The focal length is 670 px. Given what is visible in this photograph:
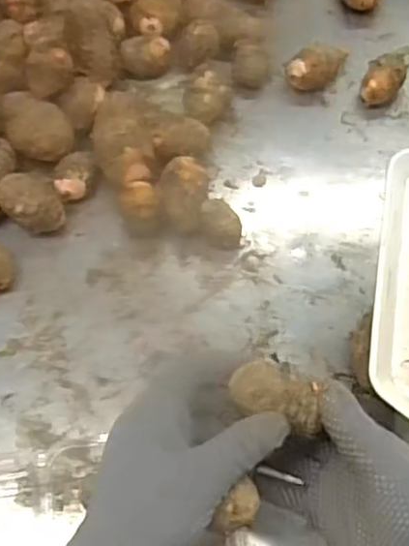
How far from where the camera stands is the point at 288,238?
611 millimetres

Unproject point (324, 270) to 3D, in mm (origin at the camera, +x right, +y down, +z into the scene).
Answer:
(108, -2, 595)

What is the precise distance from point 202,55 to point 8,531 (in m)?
0.46

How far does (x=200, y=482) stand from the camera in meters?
0.33

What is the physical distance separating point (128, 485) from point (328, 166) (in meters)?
0.41

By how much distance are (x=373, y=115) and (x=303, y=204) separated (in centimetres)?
14.0

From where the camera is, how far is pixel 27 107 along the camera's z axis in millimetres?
601

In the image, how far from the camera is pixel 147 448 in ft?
1.12

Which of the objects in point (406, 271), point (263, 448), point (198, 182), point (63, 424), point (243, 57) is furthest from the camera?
point (243, 57)

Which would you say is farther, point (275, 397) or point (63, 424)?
point (63, 424)

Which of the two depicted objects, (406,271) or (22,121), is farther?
(22,121)

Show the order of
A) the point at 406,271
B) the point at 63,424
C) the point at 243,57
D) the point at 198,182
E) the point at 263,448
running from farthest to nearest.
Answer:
the point at 243,57
the point at 198,182
the point at 63,424
the point at 406,271
the point at 263,448

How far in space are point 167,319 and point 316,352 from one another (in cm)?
12.9

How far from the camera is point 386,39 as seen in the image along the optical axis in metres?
0.73

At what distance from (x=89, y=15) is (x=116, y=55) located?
0.04m

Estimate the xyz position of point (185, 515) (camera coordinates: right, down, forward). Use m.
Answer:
(-0.010, 0.121, 0.328)

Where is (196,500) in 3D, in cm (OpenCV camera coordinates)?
(-0.4, 11.4, 33.0)

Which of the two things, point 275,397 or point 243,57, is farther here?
point 243,57

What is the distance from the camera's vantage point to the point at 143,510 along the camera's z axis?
0.33 m

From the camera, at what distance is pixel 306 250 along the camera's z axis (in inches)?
23.86

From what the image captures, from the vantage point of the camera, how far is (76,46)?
2.109 ft

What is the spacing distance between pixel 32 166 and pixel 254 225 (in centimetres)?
21.3

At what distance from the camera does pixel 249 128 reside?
664mm
